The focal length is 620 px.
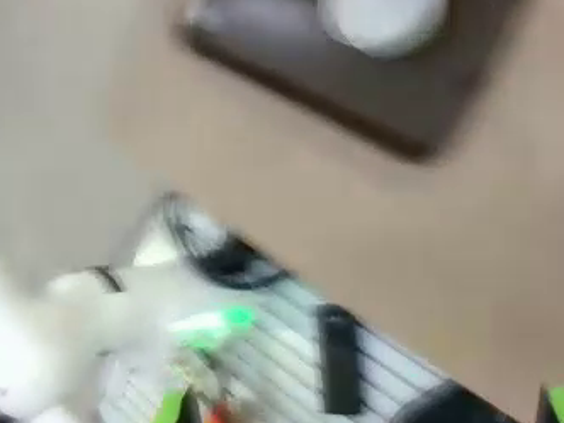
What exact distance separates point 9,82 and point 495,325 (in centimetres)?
271.5

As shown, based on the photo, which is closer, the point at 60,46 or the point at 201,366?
the point at 201,366

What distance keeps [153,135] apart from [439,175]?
1.311 feet

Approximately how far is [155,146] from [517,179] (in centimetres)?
47.0

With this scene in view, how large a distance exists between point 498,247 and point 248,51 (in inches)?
14.48

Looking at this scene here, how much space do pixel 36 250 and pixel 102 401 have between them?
5.135ft

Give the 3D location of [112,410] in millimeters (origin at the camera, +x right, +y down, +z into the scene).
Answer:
(-309, 349, 1040)

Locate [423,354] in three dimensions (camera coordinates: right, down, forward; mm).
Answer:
(137, 139, 578)

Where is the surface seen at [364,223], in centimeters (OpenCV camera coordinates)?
(8.3, 1.2, 62.1)

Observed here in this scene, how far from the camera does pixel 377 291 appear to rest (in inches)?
24.01

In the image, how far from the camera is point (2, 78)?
8.979 ft

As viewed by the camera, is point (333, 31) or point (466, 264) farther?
point (333, 31)

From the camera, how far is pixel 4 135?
267.4 cm

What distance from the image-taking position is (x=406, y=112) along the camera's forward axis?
59.5 centimetres

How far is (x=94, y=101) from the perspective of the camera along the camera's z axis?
227.7 centimetres

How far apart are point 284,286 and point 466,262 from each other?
0.34m

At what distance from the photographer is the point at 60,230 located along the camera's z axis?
2.35m

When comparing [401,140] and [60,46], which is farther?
[60,46]

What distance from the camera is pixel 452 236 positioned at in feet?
1.86

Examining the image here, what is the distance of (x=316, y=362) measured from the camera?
32.05 inches

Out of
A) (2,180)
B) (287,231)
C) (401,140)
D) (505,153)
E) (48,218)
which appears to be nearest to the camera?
(505,153)

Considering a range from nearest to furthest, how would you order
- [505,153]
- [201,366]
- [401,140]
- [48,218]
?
[505,153] < [401,140] < [201,366] < [48,218]

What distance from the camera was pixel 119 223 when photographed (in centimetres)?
214.5
